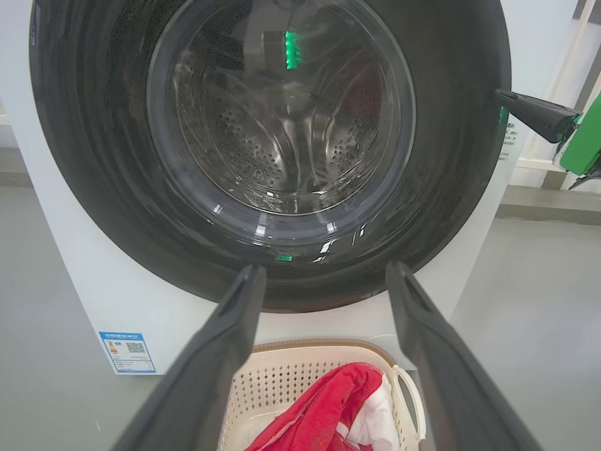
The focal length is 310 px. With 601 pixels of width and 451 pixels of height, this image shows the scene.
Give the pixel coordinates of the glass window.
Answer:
(283, 119)

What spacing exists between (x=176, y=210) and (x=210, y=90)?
15.1cm

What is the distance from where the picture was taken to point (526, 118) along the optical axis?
0.810 ft

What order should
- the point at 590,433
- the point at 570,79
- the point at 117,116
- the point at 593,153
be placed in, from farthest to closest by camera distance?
1. the point at 570,79
2. the point at 590,433
3. the point at 117,116
4. the point at 593,153

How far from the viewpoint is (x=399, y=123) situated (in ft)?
1.137

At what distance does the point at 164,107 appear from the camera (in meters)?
0.358

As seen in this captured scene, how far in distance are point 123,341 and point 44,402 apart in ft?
0.643

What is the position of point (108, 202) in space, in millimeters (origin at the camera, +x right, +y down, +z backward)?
(-213, -26, -361)

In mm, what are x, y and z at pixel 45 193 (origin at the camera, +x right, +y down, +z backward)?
(-303, -39, -387)

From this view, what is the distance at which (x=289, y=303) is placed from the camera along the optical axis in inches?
17.06

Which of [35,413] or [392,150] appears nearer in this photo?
[392,150]

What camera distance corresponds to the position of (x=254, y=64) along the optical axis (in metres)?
0.342

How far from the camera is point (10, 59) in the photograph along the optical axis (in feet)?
1.011

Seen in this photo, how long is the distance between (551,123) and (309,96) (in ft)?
0.812

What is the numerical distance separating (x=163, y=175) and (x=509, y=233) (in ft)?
4.171

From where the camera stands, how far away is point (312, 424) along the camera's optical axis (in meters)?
0.405

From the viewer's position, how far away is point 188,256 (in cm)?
40.4

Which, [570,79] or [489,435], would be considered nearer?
[489,435]
